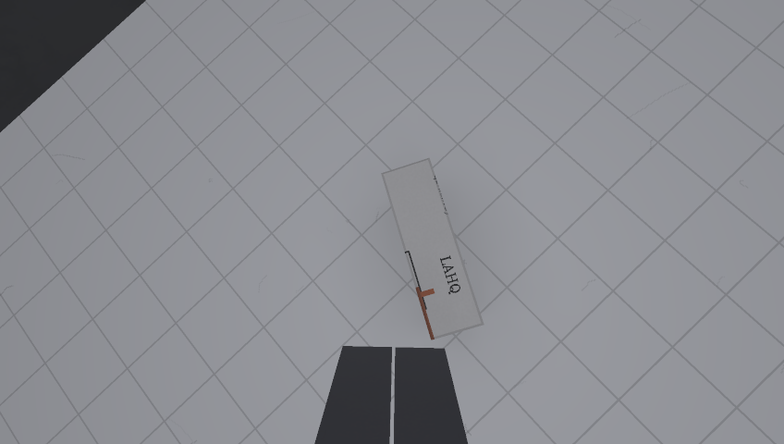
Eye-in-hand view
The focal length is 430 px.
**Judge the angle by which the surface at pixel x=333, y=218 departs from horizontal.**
0°

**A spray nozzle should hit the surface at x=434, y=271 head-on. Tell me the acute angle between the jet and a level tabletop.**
90°

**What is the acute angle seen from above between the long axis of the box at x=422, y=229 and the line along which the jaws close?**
72°

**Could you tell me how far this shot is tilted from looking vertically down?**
12°

